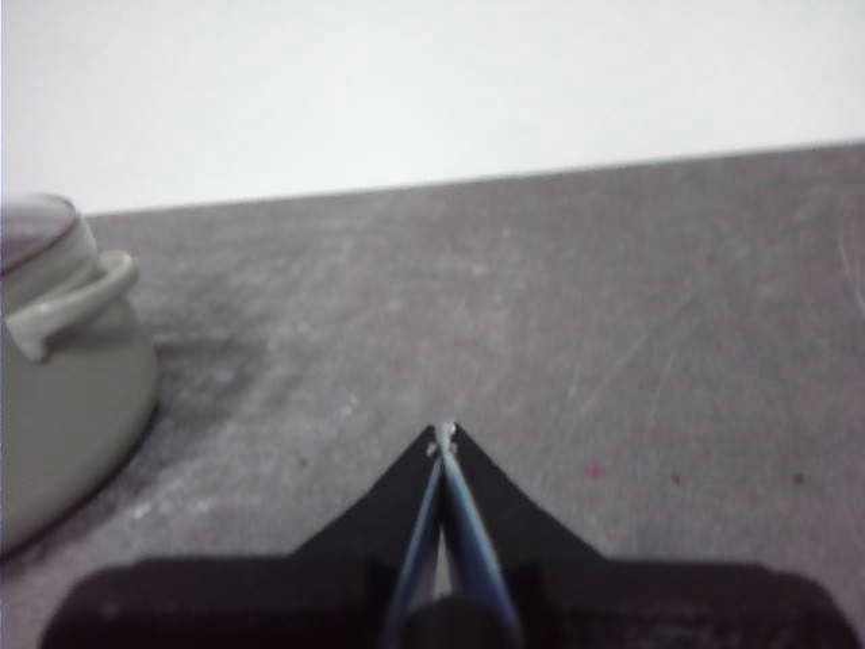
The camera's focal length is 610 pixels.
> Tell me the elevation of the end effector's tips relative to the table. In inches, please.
5.3
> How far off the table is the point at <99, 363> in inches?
3.0
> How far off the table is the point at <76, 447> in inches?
1.8
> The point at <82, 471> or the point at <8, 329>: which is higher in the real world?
point at <8, 329>
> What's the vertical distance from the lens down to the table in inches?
8.7
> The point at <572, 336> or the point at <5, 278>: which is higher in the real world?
point at <5, 278>
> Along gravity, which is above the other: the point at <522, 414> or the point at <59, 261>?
point at <59, 261>
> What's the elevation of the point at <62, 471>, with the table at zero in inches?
1.6
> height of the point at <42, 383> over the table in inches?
3.3
